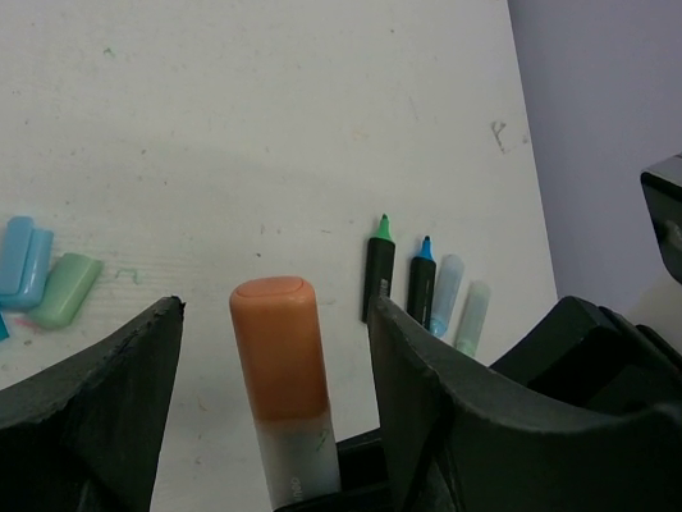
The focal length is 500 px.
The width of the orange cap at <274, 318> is 22 millimetres.
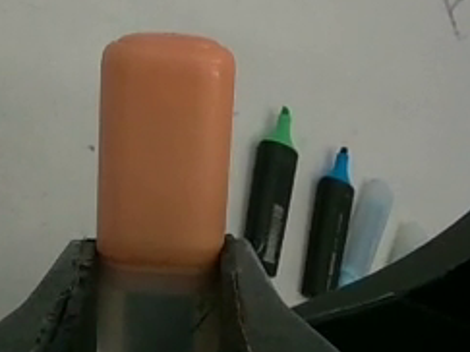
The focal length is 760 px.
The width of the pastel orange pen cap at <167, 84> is 23 millimetres.
